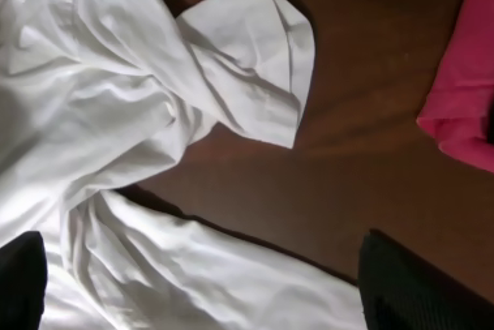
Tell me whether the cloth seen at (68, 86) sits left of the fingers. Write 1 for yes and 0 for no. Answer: 1
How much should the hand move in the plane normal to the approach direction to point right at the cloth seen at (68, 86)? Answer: left: 10.3 cm and down: 4.8 cm
